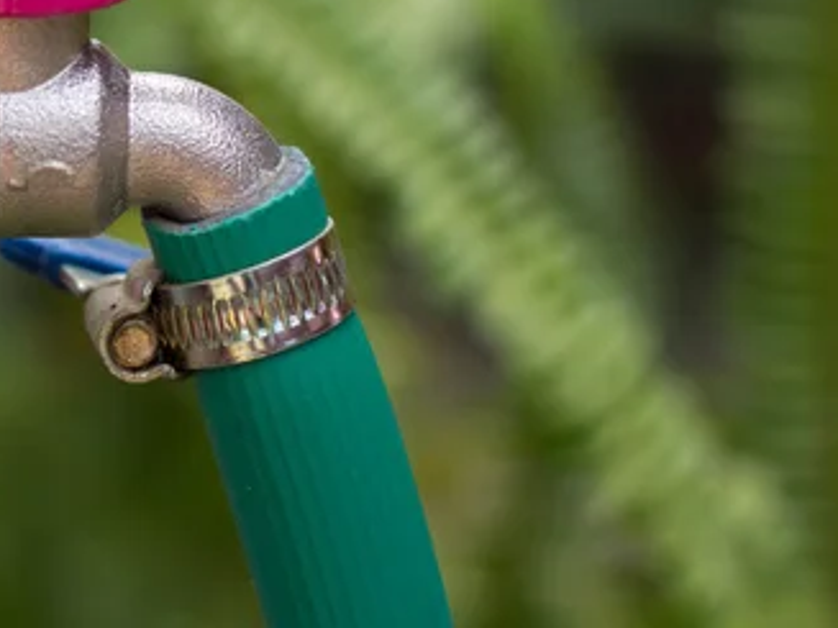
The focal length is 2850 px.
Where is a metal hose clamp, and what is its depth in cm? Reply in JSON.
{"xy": [211, 311], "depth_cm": 27.7}
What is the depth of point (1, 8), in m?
0.27
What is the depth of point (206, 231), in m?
0.28
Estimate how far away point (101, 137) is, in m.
0.27
